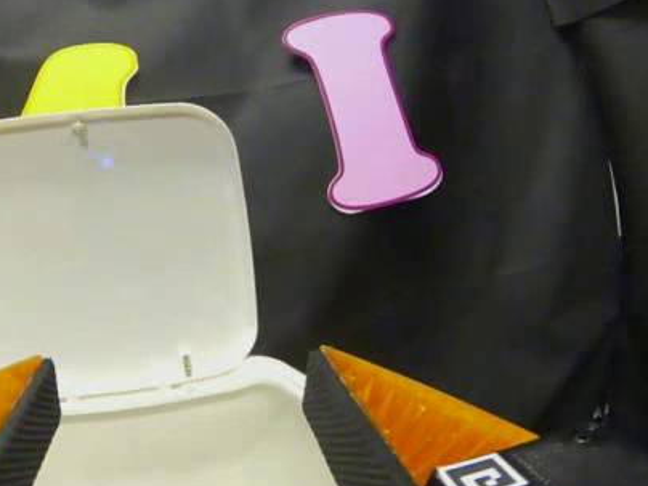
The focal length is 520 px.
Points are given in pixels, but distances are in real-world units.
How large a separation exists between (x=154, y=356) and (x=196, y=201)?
10.9cm

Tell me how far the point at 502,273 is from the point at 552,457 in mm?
641

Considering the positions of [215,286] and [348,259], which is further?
[348,259]

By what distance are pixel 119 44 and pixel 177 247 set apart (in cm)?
44.7

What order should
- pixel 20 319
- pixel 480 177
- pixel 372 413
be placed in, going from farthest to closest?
1. pixel 480 177
2. pixel 20 319
3. pixel 372 413

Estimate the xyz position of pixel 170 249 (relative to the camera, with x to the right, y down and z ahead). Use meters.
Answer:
(-0.085, 0.005, 0.280)

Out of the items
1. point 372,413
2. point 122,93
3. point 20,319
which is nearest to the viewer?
point 372,413

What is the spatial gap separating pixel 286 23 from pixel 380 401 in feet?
2.159

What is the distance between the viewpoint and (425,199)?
2.263ft

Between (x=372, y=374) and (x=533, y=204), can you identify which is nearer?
(x=372, y=374)

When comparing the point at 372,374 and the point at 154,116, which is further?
the point at 154,116

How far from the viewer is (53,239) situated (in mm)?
249

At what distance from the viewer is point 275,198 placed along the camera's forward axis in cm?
64.8

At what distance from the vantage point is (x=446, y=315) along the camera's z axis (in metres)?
0.693

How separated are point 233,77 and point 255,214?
20.5cm

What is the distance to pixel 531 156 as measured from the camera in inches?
27.35

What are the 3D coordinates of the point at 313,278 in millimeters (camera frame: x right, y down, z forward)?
(-12, 52, 668)

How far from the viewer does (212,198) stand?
285 millimetres

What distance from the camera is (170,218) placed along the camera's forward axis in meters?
0.277

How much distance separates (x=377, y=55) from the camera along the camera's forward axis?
2.201ft

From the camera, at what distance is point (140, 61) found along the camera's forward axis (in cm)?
58.0

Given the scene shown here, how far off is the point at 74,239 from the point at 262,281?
40.8 cm

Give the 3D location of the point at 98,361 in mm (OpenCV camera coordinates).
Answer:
(-125, 84, 272)
